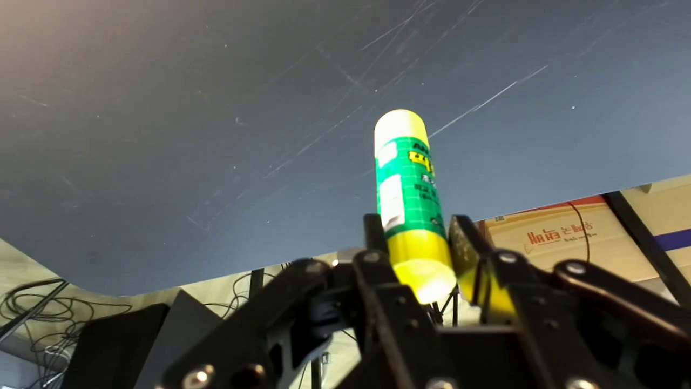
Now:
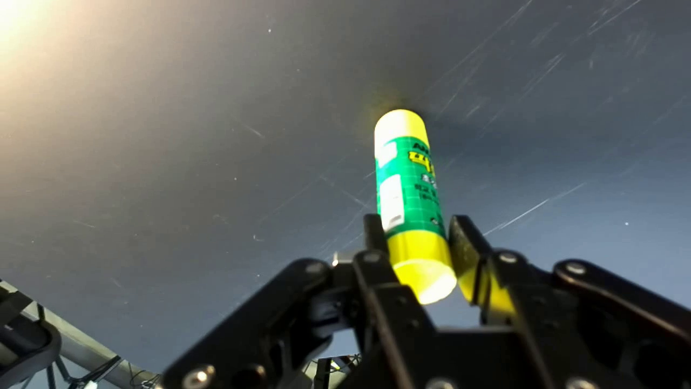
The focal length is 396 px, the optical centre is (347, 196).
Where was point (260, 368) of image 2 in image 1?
on the gripper
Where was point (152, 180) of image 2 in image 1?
[128, 44]
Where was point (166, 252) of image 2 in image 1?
[133, 139]
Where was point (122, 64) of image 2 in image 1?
out of view
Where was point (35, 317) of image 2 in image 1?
out of view
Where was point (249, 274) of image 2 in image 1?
[224, 166]
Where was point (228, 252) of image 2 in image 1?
[205, 138]
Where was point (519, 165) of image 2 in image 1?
[500, 43]
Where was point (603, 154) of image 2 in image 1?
[568, 35]
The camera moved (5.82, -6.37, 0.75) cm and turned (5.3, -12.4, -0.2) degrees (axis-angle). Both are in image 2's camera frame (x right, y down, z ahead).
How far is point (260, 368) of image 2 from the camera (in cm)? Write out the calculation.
Same point in image 1: it moves with the camera, so can't triangulate
Estimated depth ~ 8.3 cm
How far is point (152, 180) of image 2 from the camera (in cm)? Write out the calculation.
Same point in image 1: (128, 44)
Lens distortion: small
Corrected for the turn = (128, 44) rotated by (-5.3, 12.4, 0.2) degrees = (234, 95)
Disparity in y = 95 - 180 = -85 px
Pixels from centre = 95 - 196 = -101 px
Depth = (focal length * move down - pixels from centre * move ahead) / disparity = (396 * (-6.37) - (-101) * 0.75) / (-85) = (-2522.52 - (-75.75)) / (-85) = -2446.77 / (-85) = 28.8 cm
